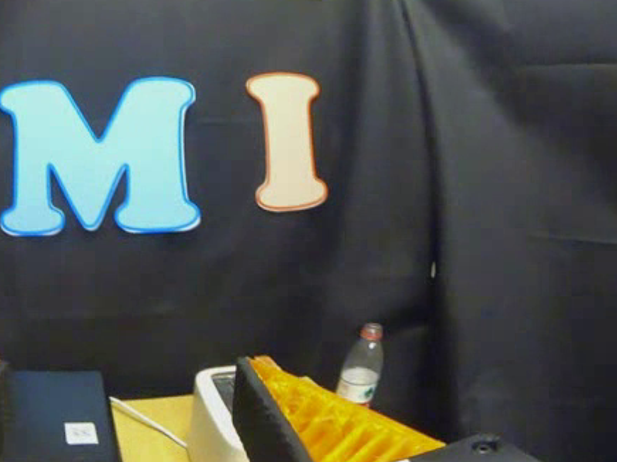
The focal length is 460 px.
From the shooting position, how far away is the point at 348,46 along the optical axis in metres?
0.868

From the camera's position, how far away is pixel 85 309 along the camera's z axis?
65.9cm

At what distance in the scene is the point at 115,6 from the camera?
0.600m

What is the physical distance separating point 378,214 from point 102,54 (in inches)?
24.16

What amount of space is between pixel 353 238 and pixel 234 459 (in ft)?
1.857

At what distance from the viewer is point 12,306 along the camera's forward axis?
592 mm

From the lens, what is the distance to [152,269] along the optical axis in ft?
2.326

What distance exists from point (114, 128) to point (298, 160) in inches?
13.37

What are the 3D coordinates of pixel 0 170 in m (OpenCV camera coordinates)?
(-0.443, -0.096, 0.550)

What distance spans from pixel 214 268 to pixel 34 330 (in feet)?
1.065

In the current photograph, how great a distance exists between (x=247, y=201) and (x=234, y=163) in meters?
0.079

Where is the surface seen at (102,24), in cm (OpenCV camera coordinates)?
(-30.2, -37.4, 59.4)

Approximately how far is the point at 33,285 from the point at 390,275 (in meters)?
0.683

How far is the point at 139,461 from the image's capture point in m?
0.534

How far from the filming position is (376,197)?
910 mm

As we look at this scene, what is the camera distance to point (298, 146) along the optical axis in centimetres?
82.5

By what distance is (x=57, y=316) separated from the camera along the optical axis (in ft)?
2.083

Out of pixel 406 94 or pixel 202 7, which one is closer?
pixel 202 7

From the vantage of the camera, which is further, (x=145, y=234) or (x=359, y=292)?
(x=359, y=292)

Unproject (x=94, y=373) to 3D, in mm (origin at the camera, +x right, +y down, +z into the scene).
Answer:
(-244, 209, 493)

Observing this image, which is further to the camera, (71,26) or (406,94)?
(406,94)
